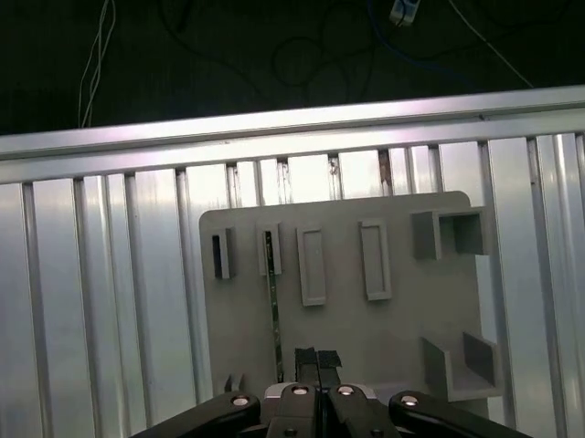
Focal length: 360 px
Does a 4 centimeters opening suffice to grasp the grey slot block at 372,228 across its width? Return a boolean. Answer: True
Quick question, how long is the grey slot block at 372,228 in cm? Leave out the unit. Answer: 5.9
